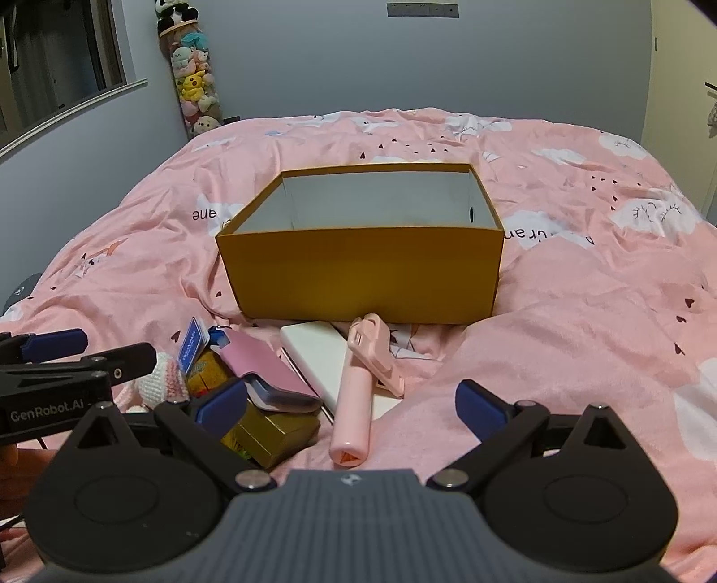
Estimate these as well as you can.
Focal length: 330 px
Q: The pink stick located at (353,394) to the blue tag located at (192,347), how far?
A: 0.181 m
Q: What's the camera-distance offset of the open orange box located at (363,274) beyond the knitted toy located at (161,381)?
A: 0.064 m
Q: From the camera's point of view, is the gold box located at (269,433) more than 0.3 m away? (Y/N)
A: N
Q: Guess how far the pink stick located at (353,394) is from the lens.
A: 0.259 m
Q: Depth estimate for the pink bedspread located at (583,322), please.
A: 0.207 m
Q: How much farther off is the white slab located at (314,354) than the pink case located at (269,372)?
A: 0.052 m
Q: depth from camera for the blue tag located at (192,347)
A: 0.322 m
